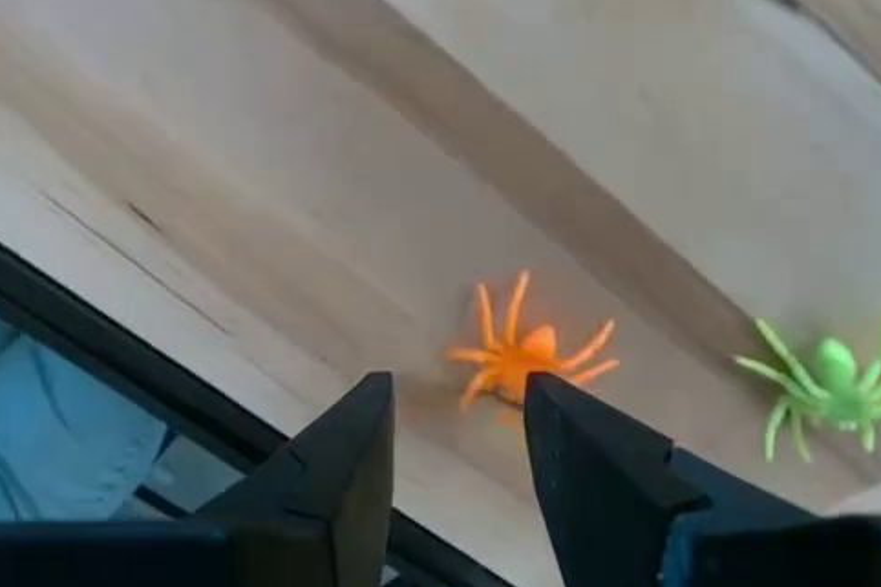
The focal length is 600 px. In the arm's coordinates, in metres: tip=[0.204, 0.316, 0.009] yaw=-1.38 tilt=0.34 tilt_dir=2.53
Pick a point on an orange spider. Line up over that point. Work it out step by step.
Orange spider: pixel (527, 353)
Spot straight below the gripper: (481, 349)
Offset right in the image: about 0.009 m
Offset up in the image: about 0.000 m
Image right, in the arm's axes = (cos(yaw), sin(yaw)) = (cos(-1.38), sin(-1.38)) = (0.190, -0.982)
Image up, in the arm's axes = (-sin(yaw), cos(yaw)) = (0.982, 0.190)
Move = offset right * image right + offset up * image up = 0.009 * (0.190, -0.982) + 0.000 * (0.982, 0.190) = (0.002, -0.009) m
New position = tip + move = (0.204, 0.316) + (0.002, -0.009) = (0.206, 0.307) m
Length of the move = sqrt(0.002^2 + (-0.009)^2) = 0.009 m
Lined up before the move (within 0.02 m)? 0.009 < 0.02, so yes
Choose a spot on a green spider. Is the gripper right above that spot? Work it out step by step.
Green spider: pixel (839, 390)
Spot straight below the gripper: (481, 349)
Offset right in the image: about 0.066 m
Offset up in the image: about 0.001 m
Image right, in the arm's axes = (cos(yaw), sin(yaw)) = (cos(-1.38), sin(-1.38)) = (0.190, -0.982)
Image up, in the arm's axes = (-sin(yaw), cos(yaw)) = (0.982, 0.190)
Move = offset right * image right + offset up * image up = 0.066 * (0.190, -0.982) + 0.001 * (0.982, 0.190) = (0.014, -0.065) m
New position = tip + move = (0.204, 0.316) + (0.014, -0.065) = (0.218, 0.251) m
Length of the move = sqrt(0.014^2 + (-0.065)^2) = 0.066 m
Lined up (within 0.02 m)? 0.066 >= 0.02, so no
